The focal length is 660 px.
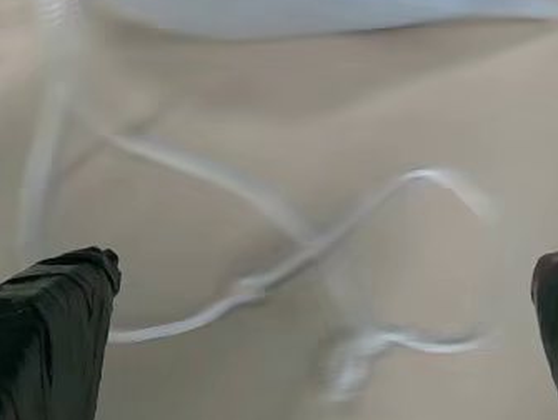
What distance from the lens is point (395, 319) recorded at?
0.17m

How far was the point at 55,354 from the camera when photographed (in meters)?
0.07

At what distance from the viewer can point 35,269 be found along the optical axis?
0.303 ft

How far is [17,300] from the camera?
0.244 ft

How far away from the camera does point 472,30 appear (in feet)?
0.92

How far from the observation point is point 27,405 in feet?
0.21
